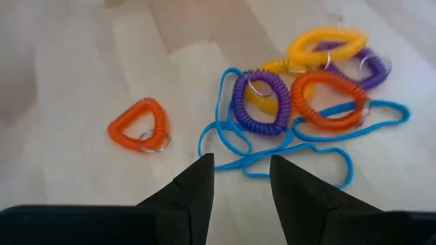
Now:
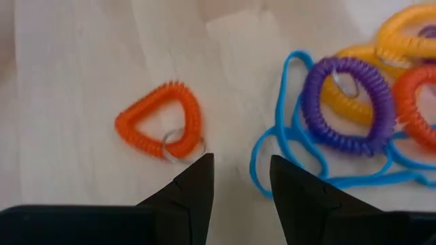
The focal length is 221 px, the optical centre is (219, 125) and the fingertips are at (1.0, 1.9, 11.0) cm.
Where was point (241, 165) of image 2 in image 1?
[194, 150]
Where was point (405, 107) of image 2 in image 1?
[297, 100]
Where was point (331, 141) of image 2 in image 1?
[251, 128]
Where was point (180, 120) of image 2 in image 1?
[152, 123]
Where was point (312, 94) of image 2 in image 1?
[237, 97]
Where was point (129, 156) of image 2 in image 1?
[118, 152]
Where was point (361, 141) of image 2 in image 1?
[269, 125]
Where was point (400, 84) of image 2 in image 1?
[295, 85]
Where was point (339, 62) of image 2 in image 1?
[254, 73]
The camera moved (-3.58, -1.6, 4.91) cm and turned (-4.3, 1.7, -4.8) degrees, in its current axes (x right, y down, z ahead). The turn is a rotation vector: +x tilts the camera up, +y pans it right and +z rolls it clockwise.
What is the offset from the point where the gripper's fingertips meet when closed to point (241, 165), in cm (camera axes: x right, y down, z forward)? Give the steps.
Same point in image 1: (194, 150)
Lens distortion: small
Corrected for the turn = (194, 150) rotated by (4.3, -1.7, 4.8) degrees = (186, 131)
Disparity in x = 186 - 241 = -55 px
Pixels from centre = 186 - 219 = -33 px
Depth = (focal length · move right - pixels from centre · move ahead) / disparity = (221 · (-3.58) - (-33) · 4.91) / (-55) = (-791.18 - (-162.03)) / (-55) = -629.15 / (-55) = 11.4 cm
Right of the camera = (x - centre x) · depth / focal length = (241 - 219) · 11.4 / 221 = 1.1 cm
Down from the camera = (y - centre y) · depth / focal length = (165 - 125) · 11.4 / 221 = 2.1 cm
From the fingertips = (right, down, depth) - fingertips = (1.1, 2.1, 11.4) - (1.0, 1.9, 11.0) = (0.1, 0.2, 0.4) cm
Is that point where the fingertips would close? yes
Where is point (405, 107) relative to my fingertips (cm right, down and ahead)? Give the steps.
Same point in image 1: (297, 100)
Lens distortion: small
Corrected for the turn = (297, 100) rotated by (4.3, -1.7, 4.8) degrees = (293, 90)
Disparity in x = 293 - 405 = -112 px
Pixels from centre = 293 - 219 = 74 px
Depth = (focal length · move right - pixels from centre · move ahead) / disparity = (221 · (-3.58) - 74 · 4.91) / (-112) = (-791.18 - 363.34) / (-112) = -1154.52 / (-112) = 10.3 cm
Right of the camera = (x - centre x) · depth / focal length = (405 - 219) · 10.3 / 221 = 8.7 cm
Down from the camera = (y - centre y) · depth / focal length = (107 - 125) · 10.3 / 221 = -0.8 cm
From the fingertips = (right, down, depth) - fingertips = (8.7, -0.8, 10.3) - (1.0, 1.9, 11.0) = (7.7, -2.7, -0.7) cm
Is that point where the fingertips would close? no
